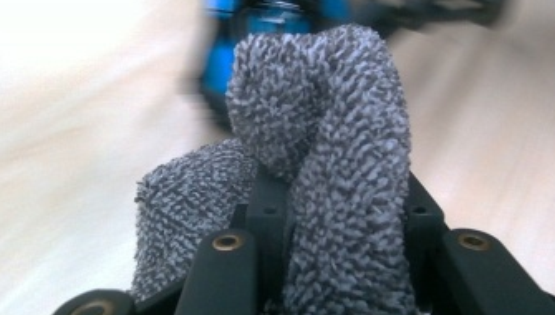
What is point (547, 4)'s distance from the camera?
0.750 feet

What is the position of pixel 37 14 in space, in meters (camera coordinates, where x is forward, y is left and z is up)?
(0.177, 0.115, 0.069)

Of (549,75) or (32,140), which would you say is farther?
(549,75)

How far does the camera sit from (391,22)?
0.399ft

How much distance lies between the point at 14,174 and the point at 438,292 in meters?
0.16

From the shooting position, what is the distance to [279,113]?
0.258 feet

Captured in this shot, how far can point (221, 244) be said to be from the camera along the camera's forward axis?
0.07 metres

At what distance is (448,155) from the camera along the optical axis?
172 mm

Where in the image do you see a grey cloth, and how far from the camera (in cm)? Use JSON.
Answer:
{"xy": [333, 181], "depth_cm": 7.1}

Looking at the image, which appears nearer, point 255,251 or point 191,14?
point 255,251

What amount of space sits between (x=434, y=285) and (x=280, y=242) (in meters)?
0.03

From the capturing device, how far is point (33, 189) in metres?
0.14

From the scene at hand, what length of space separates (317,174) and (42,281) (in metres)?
0.12

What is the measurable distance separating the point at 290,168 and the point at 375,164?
0.02 metres

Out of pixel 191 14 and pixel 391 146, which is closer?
pixel 391 146

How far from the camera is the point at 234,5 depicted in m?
0.15

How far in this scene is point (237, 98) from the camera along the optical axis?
0.264 ft

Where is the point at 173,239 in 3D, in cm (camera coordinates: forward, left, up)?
(8.9, 2.6, -2.0)
